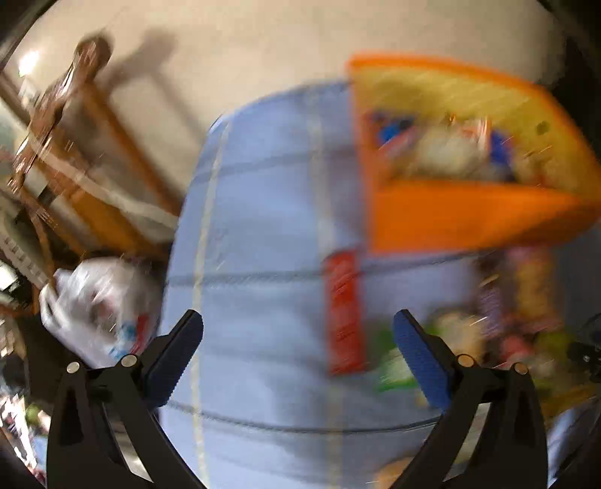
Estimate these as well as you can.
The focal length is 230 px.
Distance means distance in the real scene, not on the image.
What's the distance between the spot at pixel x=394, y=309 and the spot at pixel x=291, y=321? approximately 10 cm
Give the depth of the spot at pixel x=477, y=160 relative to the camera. approximately 18 cm
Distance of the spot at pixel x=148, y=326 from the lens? approximately 47 cm
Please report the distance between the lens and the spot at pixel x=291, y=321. approximately 22 cm
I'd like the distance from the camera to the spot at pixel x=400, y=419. approximately 16 cm
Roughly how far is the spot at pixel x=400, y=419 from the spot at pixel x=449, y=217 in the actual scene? approximately 19 cm
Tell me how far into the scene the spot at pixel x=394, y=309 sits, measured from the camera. approximately 20 cm
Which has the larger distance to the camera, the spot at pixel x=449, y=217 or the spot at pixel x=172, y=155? the spot at pixel x=172, y=155
